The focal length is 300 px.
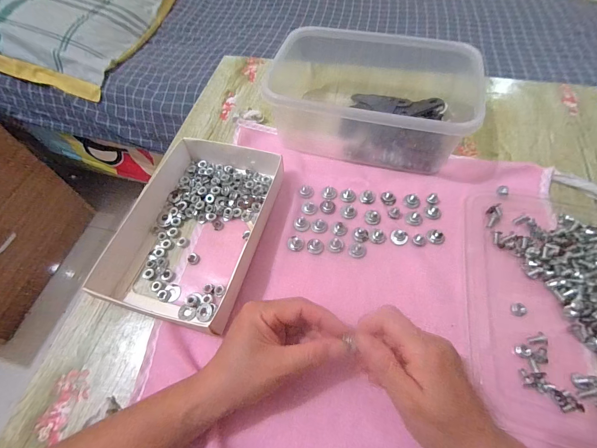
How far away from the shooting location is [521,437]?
0.24 metres

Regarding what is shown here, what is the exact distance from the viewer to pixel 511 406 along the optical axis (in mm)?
246

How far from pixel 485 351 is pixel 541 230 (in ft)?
0.50

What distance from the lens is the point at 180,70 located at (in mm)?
671

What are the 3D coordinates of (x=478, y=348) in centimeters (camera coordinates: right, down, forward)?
(16.2, 11.2, 26.8)

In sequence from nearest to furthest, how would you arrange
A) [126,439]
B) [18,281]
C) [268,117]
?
[126,439] → [268,117] → [18,281]

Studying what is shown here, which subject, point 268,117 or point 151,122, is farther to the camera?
point 151,122

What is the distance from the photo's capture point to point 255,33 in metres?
0.76

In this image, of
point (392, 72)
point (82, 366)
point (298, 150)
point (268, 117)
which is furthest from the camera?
point (392, 72)

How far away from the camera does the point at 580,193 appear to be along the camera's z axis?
0.35 meters

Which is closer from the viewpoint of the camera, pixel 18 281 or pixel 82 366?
pixel 82 366

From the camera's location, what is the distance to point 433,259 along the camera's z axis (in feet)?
1.03

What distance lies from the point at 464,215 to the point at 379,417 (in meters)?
0.23

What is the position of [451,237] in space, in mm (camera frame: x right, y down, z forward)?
(167, 15, 323)

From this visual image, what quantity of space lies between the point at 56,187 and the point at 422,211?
34.68 inches

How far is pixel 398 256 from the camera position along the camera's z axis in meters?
0.32

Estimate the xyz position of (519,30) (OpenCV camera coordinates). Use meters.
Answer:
(0.558, -0.487, 0.740)

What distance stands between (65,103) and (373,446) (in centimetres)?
86.2

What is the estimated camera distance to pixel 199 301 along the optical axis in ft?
1.00

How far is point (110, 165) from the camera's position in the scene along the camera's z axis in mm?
727

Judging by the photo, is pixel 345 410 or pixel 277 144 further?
pixel 277 144

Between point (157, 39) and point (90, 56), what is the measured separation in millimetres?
172

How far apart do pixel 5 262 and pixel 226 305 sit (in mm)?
744
